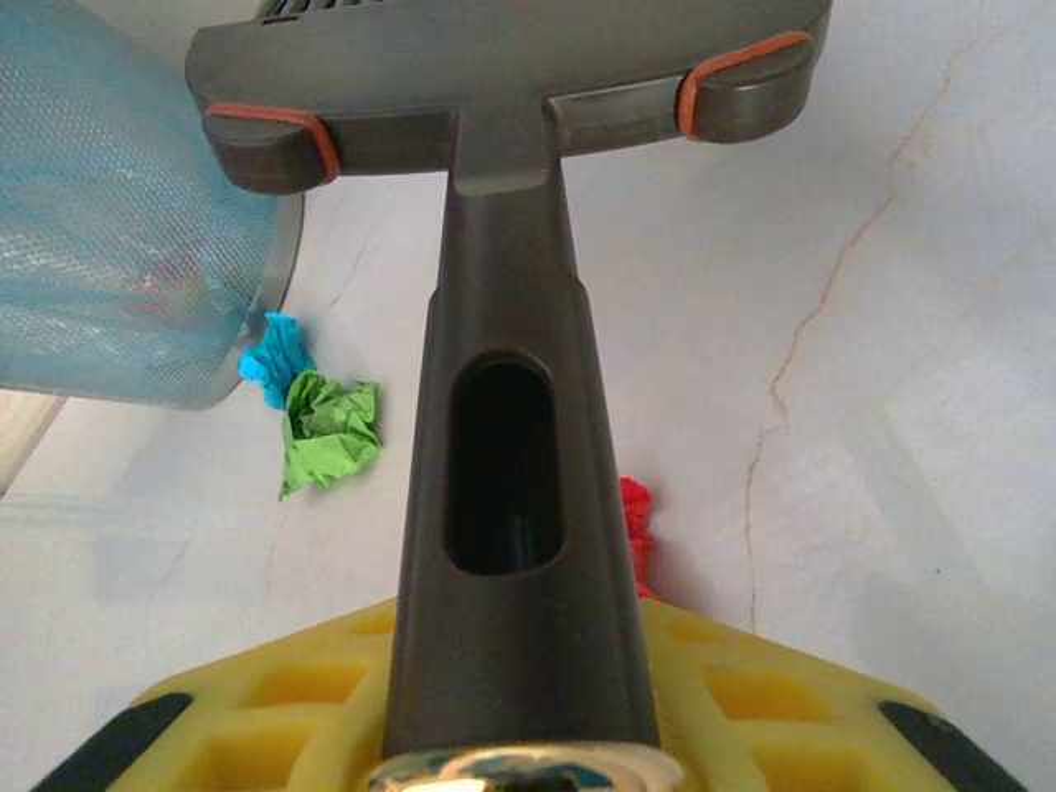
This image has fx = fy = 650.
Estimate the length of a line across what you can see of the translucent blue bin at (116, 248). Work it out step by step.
Real size ≈ 20.5 cm
Edges: (150, 53), (150, 403)
Size in pixels = 403 - 53 = 350 px
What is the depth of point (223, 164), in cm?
12.8
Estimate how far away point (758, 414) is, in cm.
19.4
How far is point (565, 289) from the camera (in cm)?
8.1
